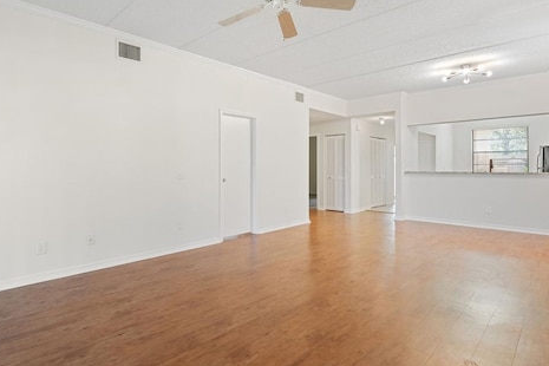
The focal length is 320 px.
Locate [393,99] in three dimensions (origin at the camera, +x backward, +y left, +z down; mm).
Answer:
(-7603, -2685, -1941)

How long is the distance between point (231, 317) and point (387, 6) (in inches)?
134

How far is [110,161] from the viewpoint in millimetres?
3706

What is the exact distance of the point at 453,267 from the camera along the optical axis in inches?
166

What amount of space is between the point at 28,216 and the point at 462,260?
5.23m

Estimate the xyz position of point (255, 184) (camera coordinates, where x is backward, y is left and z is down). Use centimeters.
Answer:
(-580, 38, 2)

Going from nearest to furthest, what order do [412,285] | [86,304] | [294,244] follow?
1. [86,304]
2. [412,285]
3. [294,244]

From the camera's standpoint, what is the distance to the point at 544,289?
3566mm

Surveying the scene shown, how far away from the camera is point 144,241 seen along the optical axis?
13.4ft

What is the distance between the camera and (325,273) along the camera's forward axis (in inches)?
150

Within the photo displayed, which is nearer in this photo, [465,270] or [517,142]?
[465,270]

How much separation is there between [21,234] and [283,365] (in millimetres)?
2900

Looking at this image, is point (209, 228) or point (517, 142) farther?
point (517, 142)

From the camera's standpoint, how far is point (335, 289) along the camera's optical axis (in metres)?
3.32

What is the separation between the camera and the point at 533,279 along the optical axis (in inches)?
153

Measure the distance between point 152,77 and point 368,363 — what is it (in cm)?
394

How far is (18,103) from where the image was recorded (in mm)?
2948

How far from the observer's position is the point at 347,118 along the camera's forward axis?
8.49 m

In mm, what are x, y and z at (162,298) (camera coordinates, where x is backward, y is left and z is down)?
(-2964, 1076, 1083)

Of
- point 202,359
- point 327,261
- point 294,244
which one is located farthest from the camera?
point 294,244

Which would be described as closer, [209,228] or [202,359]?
[202,359]

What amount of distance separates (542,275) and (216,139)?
4.37m

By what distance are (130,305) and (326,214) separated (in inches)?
245
